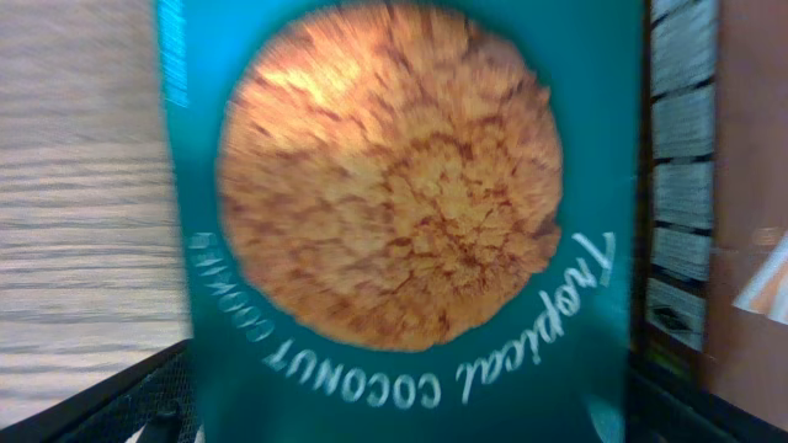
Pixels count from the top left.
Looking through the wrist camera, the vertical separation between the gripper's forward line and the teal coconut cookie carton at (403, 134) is 6 centimetres up.
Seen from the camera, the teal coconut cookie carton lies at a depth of 6 centimetres.
